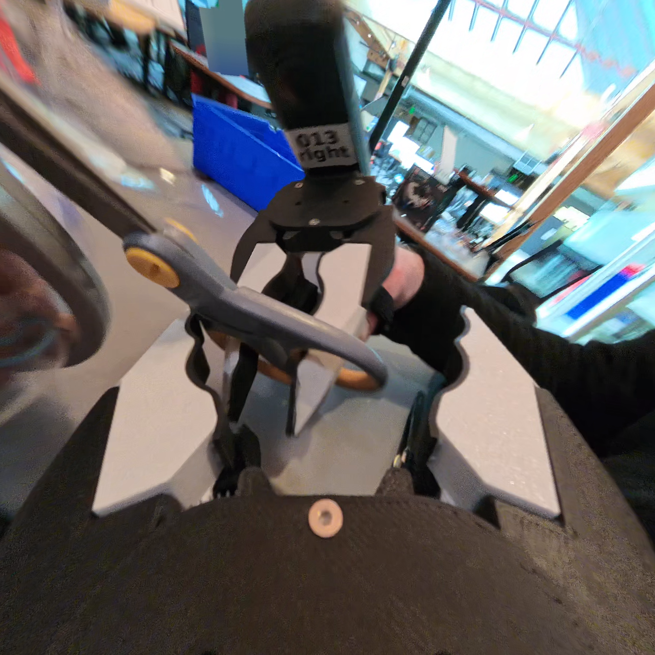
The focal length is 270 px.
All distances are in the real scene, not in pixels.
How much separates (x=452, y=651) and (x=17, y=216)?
0.115m

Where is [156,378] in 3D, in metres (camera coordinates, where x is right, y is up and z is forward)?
(-0.052, -0.016, 0.084)

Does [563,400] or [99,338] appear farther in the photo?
[563,400]

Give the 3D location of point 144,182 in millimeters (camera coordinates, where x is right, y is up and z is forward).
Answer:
(-249, 197, 375)

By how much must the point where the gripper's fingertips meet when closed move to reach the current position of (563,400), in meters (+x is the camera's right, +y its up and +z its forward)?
(0.249, -0.092, 0.139)

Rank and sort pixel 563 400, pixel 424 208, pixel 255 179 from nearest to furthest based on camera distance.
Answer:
pixel 563 400 → pixel 255 179 → pixel 424 208

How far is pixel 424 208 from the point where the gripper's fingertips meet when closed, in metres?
1.687

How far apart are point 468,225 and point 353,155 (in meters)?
3.076

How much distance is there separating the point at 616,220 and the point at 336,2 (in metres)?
6.436

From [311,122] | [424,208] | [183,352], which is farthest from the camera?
[424,208]

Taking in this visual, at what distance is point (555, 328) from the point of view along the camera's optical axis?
400.1cm

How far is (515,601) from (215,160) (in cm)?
59.2

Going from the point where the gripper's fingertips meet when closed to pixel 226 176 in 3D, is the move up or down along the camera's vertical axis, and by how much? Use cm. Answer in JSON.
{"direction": "up", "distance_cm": 25.2}

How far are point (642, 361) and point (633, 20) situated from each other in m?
5.713

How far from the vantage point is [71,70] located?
0.103 metres

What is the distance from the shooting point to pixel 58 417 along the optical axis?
6.29 inches

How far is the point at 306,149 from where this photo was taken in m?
0.163

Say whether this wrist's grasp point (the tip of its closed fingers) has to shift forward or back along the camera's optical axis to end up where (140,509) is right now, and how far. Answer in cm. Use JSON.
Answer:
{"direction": "back", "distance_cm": 9.8}

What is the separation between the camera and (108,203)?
7.4 centimetres

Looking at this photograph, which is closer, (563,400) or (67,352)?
(67,352)

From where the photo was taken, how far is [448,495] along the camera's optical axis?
0.067 meters

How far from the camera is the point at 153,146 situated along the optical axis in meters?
0.251

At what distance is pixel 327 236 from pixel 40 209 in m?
0.120

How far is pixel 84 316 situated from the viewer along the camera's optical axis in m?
0.084

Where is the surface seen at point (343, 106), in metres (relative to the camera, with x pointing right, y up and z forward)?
(0.008, 0.108, 0.134)

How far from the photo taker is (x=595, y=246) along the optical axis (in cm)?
442.4

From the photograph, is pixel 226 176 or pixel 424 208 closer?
pixel 226 176
